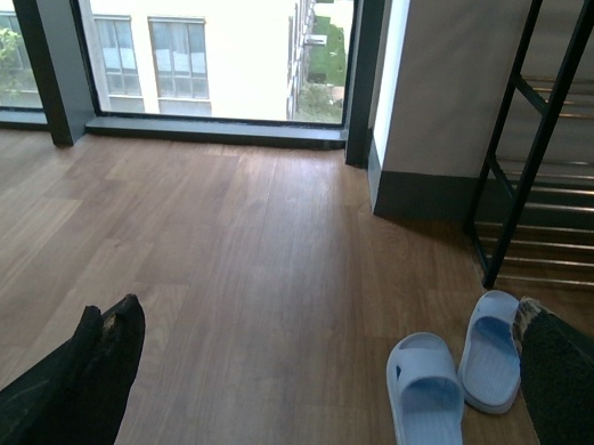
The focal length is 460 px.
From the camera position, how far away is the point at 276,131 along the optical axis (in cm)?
137.4

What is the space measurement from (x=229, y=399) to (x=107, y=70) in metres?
1.185

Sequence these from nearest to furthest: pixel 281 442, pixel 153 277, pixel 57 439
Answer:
1. pixel 57 439
2. pixel 281 442
3. pixel 153 277

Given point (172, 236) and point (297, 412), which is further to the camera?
point (172, 236)

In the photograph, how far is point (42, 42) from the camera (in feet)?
3.837

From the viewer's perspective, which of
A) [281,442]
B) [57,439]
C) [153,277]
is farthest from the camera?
[153,277]

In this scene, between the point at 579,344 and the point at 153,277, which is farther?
the point at 153,277

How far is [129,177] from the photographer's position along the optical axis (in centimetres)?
117.3

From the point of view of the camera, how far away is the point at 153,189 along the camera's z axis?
1.119 metres

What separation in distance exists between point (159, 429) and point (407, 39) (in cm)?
72.1

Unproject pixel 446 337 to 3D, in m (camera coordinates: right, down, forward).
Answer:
(0.236, 0.181, 0.729)

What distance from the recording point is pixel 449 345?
0.715 metres

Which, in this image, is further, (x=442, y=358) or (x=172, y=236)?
(x=172, y=236)

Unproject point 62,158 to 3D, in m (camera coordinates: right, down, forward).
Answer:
(-0.672, -0.184, 1.274)

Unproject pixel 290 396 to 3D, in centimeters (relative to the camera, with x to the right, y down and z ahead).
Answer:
(-1.0, 24.3, 64.0)

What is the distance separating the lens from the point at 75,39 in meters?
1.278

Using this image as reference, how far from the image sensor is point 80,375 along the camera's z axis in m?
0.073

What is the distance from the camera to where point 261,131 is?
1.372 meters

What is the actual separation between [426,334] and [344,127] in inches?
33.78

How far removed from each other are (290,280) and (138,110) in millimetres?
951

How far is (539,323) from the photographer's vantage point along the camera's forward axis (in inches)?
3.59

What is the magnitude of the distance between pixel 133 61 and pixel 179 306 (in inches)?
36.96

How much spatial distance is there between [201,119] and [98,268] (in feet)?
2.386
